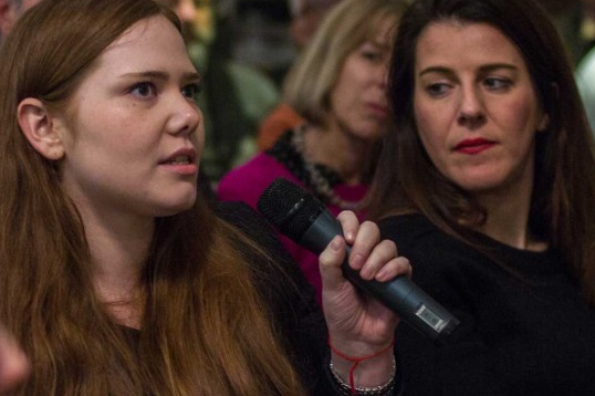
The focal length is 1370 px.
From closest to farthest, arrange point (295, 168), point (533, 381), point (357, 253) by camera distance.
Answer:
point (357, 253)
point (533, 381)
point (295, 168)

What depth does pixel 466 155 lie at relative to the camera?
247 centimetres

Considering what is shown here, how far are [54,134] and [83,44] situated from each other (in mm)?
145

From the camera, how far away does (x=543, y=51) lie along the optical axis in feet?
8.38

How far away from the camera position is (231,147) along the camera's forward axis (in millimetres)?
4402

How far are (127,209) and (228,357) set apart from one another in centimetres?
28

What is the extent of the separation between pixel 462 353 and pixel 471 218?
11.9 inches

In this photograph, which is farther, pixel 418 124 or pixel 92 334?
pixel 418 124

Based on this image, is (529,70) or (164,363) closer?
(164,363)

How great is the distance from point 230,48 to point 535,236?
8.73 feet

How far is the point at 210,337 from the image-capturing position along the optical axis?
6.77ft

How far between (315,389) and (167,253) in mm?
317

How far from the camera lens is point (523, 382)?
2.33 metres

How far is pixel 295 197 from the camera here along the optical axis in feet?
6.58

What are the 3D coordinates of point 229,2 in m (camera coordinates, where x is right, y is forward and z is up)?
(-0.29, 5.80, 0.83)

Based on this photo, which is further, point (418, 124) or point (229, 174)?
point (229, 174)

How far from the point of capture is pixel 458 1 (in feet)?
8.29

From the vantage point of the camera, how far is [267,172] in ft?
10.4

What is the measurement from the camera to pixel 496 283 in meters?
2.39

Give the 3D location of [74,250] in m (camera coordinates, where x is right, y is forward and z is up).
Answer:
(-0.34, 2.07, -0.08)

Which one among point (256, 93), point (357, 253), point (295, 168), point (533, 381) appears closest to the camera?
point (357, 253)

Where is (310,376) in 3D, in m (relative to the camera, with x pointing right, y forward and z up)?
(0.02, 2.16, -0.28)

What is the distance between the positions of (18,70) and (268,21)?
14.3ft
